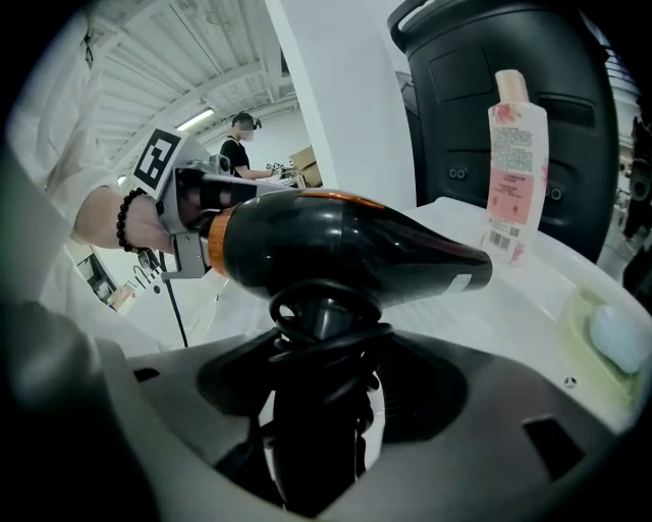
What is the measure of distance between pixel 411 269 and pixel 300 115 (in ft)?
14.35

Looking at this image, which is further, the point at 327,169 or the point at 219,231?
the point at 327,169

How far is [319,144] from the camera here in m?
0.38

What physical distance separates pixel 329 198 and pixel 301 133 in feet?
13.54

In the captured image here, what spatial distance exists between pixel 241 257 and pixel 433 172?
0.55 metres

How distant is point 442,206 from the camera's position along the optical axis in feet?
0.89

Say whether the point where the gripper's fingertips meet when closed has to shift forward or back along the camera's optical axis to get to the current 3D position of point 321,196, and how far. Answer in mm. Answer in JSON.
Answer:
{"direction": "back", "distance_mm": 19}

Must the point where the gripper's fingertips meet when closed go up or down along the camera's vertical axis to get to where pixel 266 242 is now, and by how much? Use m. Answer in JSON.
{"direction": "up", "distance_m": 0.061}

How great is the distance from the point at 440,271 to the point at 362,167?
1.175 ft

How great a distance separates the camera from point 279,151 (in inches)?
122.81

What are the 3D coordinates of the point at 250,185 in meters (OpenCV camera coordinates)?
(-0.065, -0.060, 0.114)

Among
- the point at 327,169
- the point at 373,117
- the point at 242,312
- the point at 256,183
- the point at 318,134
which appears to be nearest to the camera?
the point at 256,183

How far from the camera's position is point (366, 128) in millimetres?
311

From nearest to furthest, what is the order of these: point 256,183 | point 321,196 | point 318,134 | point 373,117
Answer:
point 321,196 → point 256,183 → point 373,117 → point 318,134

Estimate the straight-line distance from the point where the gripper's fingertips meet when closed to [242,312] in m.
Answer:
0.14

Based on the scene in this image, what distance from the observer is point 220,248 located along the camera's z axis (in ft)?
0.32

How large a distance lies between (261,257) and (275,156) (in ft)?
13.25

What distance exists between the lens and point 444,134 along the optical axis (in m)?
0.28

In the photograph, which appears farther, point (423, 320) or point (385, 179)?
point (385, 179)

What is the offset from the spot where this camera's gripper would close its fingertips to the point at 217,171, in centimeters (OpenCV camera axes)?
(-11.2, -14.5, 2.7)

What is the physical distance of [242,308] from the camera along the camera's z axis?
0.20m

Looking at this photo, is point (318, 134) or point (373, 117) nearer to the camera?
point (373, 117)

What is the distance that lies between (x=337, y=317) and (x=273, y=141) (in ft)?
13.80

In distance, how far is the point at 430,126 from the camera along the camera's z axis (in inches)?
12.25

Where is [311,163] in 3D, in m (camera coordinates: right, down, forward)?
(-0.176, -0.984, 1.483)

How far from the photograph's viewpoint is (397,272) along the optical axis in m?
0.09

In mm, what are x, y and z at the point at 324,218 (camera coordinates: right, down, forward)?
(-2, -21, 82)
